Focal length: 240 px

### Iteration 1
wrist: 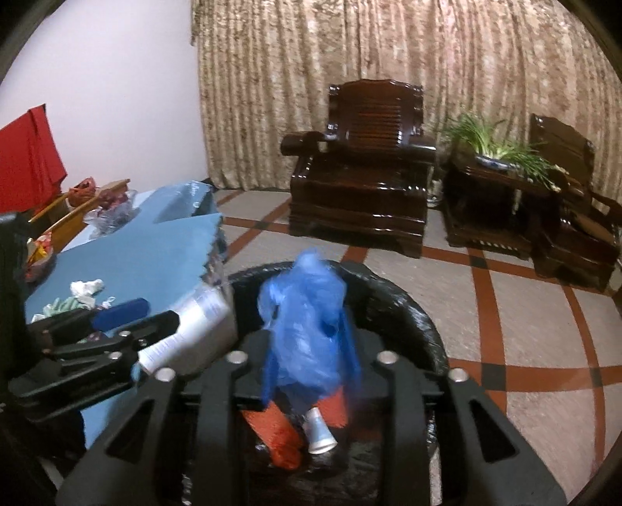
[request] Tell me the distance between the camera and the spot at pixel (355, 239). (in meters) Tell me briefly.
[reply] 1.41 m, roughly.
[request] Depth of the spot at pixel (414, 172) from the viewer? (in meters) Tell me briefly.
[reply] Depth: 1.06 m.
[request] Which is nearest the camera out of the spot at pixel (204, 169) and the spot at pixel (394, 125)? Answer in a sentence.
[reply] The spot at pixel (394, 125) is closest.
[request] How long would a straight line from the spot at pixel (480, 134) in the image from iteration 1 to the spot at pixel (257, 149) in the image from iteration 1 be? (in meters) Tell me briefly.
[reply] About 1.95 m apart.

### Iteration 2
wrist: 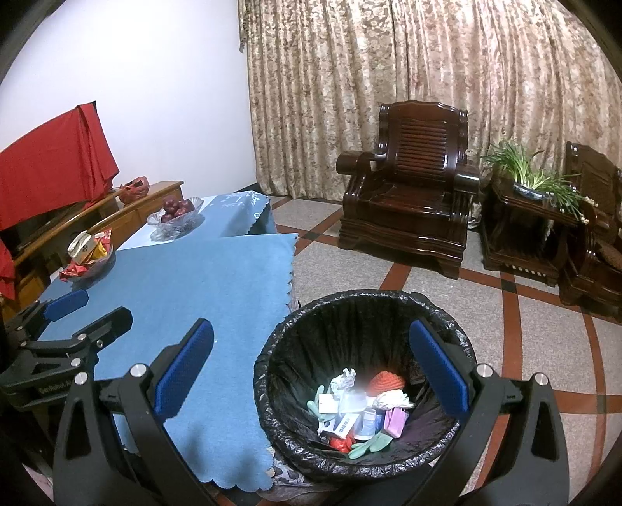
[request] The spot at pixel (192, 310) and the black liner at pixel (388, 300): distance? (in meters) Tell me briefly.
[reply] Estimated: 0.43 m.
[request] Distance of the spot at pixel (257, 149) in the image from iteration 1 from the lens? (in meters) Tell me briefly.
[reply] Close to 2.17 m.
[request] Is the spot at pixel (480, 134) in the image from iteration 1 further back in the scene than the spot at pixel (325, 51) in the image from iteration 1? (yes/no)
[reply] No.
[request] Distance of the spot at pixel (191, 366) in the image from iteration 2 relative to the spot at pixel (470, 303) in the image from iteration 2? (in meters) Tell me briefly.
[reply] ~1.29 m
